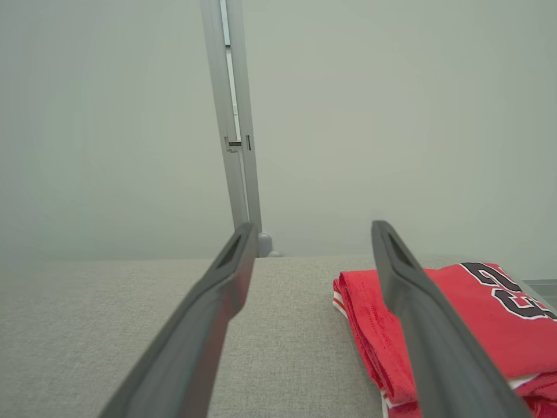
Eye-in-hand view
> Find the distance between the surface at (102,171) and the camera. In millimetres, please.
639 millimetres.
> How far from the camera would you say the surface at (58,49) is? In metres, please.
0.542 metres.
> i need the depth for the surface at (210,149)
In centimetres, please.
59.4 centimetres.
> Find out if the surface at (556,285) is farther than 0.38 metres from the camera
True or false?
True.
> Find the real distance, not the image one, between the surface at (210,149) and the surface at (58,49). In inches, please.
12.8 inches.
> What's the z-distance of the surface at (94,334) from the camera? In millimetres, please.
317 millimetres.
